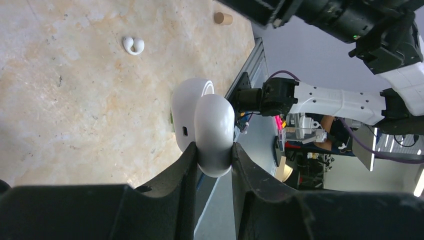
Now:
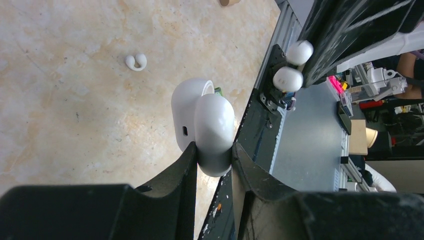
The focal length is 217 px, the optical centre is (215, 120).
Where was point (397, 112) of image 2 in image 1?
[308, 156]
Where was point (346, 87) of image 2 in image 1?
[284, 125]
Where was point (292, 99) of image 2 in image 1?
[246, 123]
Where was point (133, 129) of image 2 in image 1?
[111, 111]
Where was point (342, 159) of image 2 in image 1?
hidden
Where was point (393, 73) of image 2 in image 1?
[317, 124]
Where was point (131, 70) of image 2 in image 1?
[125, 52]
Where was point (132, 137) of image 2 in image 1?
[108, 118]
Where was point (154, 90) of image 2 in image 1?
[141, 78]
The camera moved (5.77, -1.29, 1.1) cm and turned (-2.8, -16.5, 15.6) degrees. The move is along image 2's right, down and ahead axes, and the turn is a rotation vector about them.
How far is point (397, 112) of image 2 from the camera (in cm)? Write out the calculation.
Same point in image 1: (308, 156)
Lens distortion: small
With the camera's turn undone = (308, 156) rotated by (2.8, 16.5, -15.6) degrees = (400, 110)
Disparity in x = 400 - 397 = 3 px, too small to triangulate
Depth: about 491.5 cm
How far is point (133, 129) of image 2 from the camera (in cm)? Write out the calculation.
Same point in image 1: (111, 111)
Lens distortion: small
With the camera's turn undone = (111, 111) rotated by (2.8, 16.5, -15.6) degrees = (179, 120)
Disparity in x = 179 - 133 = 46 px
Pixels from centre = 179 - 215 = -36 px
Depth = (focal length * move right - pixels from centre * move ahead) / disparity = (217 * 5.77 - (-36) * 1.1) / 46 = (1252.09 - (-39.6)) / 46 = 1291.69 / 46 = 28.1 cm
